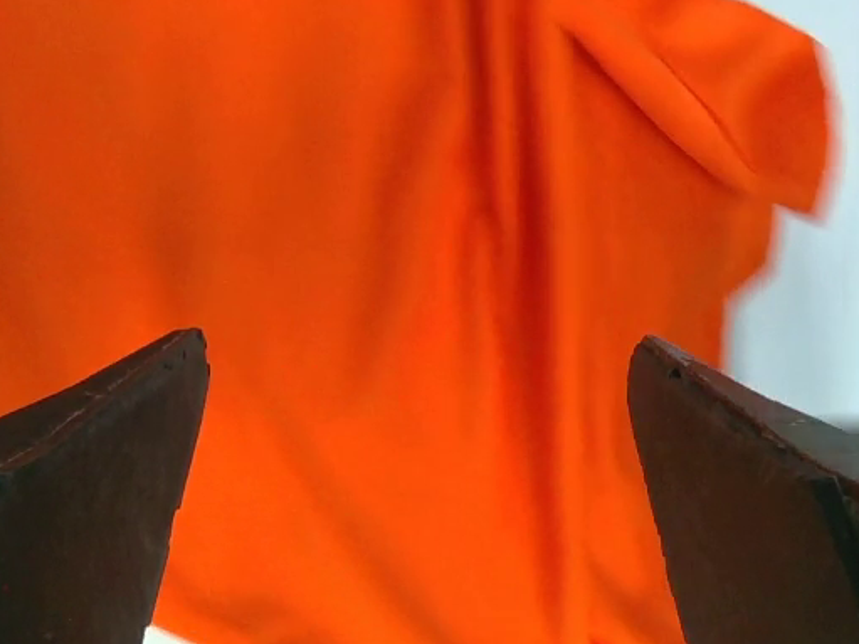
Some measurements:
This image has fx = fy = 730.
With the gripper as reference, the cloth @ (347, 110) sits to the left.
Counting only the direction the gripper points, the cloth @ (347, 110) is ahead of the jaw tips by 129 mm.
